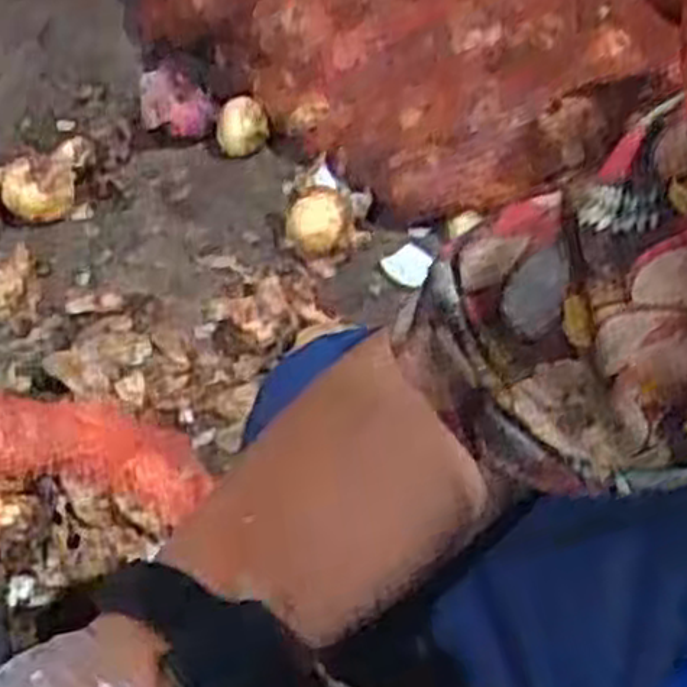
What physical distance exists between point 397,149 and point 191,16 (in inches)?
12.29

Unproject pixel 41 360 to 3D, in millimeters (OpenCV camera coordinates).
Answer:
(-286, 16, 1053)

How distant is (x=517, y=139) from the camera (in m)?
1.158

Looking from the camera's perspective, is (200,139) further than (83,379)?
Yes

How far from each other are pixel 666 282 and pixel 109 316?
853 millimetres

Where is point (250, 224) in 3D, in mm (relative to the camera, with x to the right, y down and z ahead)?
(-99, -127, 1209)

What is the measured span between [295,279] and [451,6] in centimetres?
36.4

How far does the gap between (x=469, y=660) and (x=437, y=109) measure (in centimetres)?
78.1

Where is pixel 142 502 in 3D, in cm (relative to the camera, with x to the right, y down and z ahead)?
(-15.1, 12.0, 83.6)

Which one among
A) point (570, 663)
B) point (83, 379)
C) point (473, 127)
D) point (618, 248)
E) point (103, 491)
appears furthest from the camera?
point (473, 127)

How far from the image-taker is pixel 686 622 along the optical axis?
0.485 meters

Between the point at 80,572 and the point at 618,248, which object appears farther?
the point at 80,572

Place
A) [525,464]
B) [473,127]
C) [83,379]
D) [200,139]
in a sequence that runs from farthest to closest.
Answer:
[200,139], [473,127], [83,379], [525,464]

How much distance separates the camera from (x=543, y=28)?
1.224 meters

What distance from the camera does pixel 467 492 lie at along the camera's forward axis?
1.310 ft

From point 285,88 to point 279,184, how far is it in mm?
105

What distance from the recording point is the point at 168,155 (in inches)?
49.85

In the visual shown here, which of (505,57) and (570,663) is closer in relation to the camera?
(570,663)

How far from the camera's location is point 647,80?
115.5 cm

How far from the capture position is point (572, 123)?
45.25 inches

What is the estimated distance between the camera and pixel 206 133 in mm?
1279

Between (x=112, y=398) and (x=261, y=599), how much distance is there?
725 mm

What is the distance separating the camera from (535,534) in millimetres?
466
